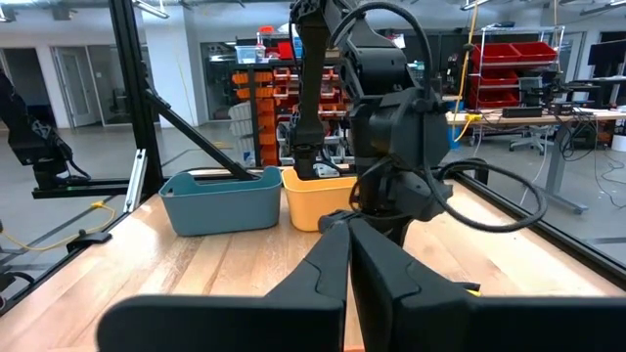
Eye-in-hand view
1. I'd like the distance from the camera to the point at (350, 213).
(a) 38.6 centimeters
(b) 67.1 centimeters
a
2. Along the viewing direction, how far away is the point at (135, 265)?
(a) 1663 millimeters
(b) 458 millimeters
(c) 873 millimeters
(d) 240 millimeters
b
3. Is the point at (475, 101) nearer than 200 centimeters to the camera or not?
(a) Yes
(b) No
b
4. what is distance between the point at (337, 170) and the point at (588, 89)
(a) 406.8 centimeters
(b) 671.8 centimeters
a
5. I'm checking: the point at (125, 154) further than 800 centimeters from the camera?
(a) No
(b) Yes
a
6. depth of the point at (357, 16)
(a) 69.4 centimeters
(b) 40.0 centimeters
b
